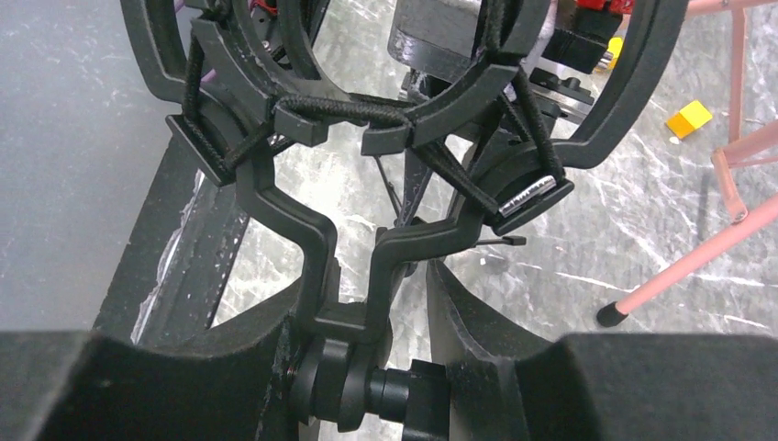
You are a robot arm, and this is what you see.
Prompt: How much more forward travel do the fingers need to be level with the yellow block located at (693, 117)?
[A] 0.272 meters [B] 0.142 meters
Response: [A]

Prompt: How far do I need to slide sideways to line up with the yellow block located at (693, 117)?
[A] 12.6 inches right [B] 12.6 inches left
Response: [A]

